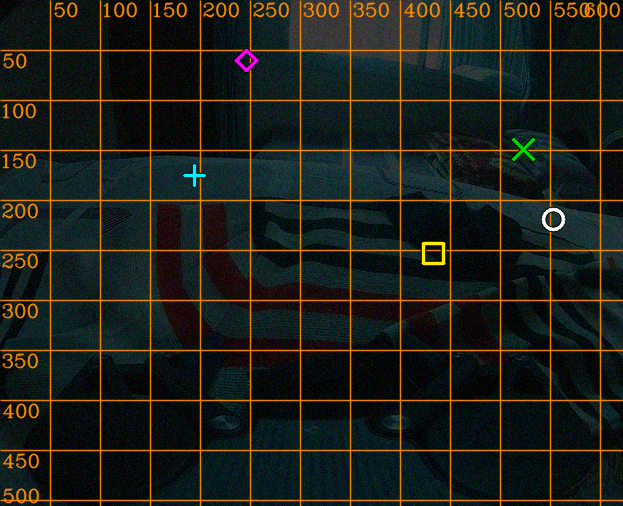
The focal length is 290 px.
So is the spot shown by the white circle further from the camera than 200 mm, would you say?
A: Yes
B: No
A: Yes
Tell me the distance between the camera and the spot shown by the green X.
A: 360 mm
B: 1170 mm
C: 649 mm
B: 1170 mm
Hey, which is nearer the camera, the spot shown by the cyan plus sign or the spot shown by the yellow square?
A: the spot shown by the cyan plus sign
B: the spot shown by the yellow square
B: the spot shown by the yellow square
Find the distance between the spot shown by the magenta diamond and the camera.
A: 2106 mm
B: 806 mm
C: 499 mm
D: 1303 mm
D: 1303 mm
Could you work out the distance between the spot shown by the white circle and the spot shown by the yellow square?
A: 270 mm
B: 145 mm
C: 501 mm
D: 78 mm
A: 270 mm
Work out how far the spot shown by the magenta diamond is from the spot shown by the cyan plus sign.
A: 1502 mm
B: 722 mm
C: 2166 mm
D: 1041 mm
A: 1502 mm
